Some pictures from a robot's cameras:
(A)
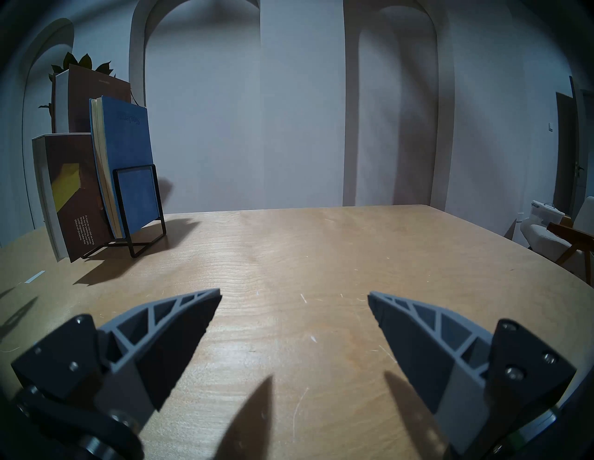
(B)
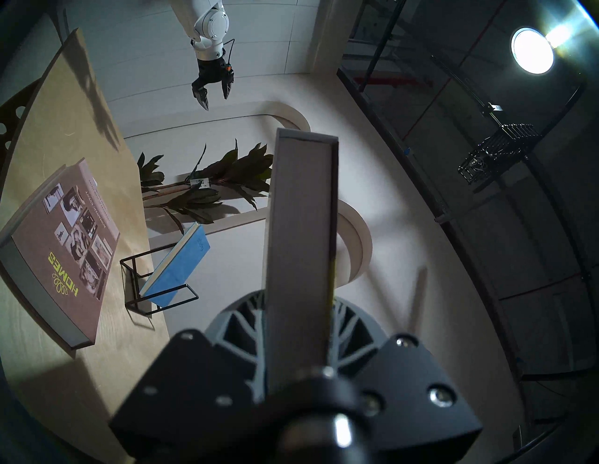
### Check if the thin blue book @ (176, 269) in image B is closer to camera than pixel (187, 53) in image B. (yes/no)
Yes

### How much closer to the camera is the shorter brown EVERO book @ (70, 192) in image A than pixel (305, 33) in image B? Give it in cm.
194.3 centimetres

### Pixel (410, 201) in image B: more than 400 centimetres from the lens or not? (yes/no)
No

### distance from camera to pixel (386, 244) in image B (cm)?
~192.5 centimetres

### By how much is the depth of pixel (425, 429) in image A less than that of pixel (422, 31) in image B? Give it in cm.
238.2 centimetres

